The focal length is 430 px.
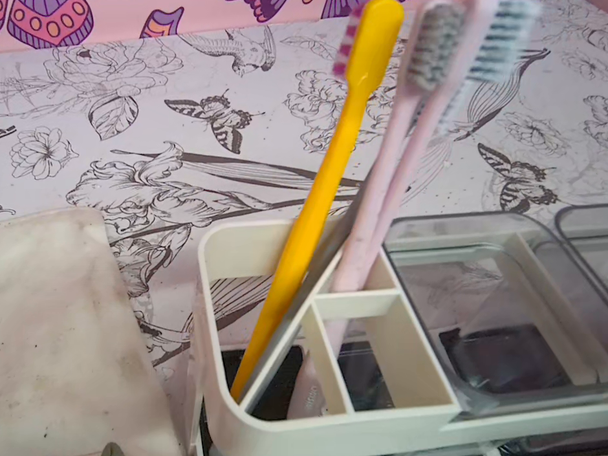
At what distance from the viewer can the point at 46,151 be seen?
0.333m

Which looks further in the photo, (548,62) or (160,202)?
(548,62)

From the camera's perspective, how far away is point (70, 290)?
0.794 feet

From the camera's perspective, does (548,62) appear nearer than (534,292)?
No

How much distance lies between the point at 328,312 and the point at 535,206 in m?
0.315

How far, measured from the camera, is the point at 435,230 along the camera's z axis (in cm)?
20.9

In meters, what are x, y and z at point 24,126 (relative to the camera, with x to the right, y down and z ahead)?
(-0.244, -0.086, 0.346)

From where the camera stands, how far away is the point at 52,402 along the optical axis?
196 mm

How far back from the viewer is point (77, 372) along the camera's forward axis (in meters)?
0.211

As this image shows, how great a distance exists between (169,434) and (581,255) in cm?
20.6

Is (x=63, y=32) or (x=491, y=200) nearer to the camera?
(x=491, y=200)

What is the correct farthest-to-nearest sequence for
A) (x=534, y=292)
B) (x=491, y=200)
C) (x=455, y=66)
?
1. (x=491, y=200)
2. (x=534, y=292)
3. (x=455, y=66)

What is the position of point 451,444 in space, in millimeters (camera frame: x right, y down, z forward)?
(52, 75, 171)

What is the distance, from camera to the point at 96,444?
0.622ft

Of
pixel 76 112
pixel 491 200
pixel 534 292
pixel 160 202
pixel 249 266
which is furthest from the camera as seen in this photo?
pixel 491 200

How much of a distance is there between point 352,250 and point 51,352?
17.3 cm

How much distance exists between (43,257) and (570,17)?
0.734 metres

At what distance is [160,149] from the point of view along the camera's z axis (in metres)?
0.367

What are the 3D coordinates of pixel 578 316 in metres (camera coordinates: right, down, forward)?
(0.104, 0.035, 0.203)

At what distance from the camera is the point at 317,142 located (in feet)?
1.377

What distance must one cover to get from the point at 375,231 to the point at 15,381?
0.639 ft

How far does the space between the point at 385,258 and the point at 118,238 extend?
0.196 meters

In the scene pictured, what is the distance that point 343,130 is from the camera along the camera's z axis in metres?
0.153
